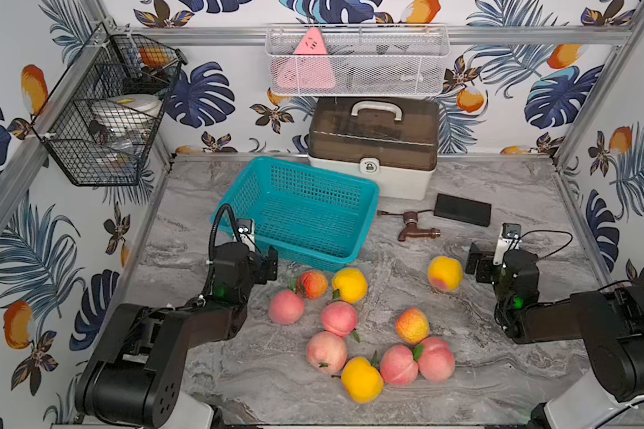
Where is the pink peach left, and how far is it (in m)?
(326, 352), 0.806 m
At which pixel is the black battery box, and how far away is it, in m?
(452, 207), 1.107 m
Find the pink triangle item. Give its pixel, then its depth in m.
(309, 67), 0.918 m
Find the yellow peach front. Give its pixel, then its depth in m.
(360, 379), 0.788 m
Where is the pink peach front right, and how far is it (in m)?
(437, 363), 0.798 m
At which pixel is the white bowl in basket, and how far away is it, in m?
(131, 115), 0.815 m
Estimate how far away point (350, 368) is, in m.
0.81
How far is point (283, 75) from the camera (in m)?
0.92
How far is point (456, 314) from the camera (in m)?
0.93
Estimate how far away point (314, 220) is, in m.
1.09
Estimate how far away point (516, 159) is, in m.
1.26
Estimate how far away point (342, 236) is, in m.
1.05
